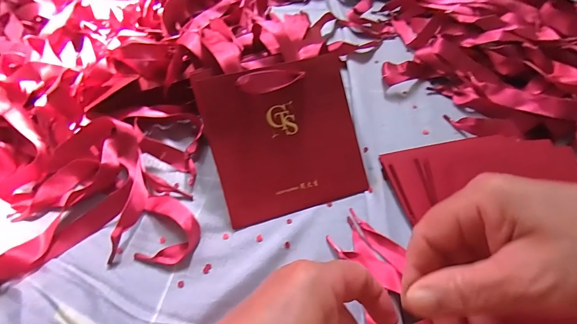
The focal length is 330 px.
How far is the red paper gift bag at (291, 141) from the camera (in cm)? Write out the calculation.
Edges: (264, 67), (304, 209)
Real size ≈ 14.1 cm
Size in the image = √((304 - 264)² + (209 - 67)²) = 148 px
Depth = focal length × real size / size in the image = 330 × 14.1 / 148 = 31.4 cm
